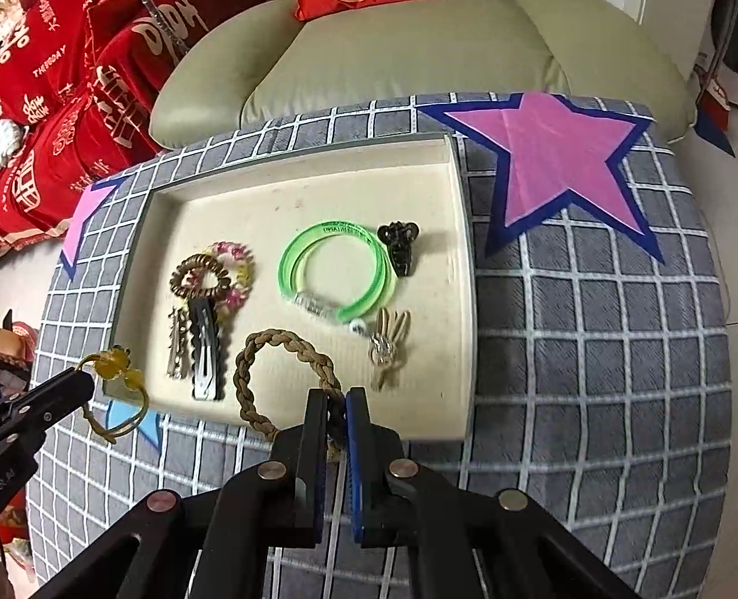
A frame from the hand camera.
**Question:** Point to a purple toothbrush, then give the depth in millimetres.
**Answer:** No purple toothbrush visible

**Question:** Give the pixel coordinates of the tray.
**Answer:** (465, 286)

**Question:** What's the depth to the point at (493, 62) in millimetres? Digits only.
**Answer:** 422

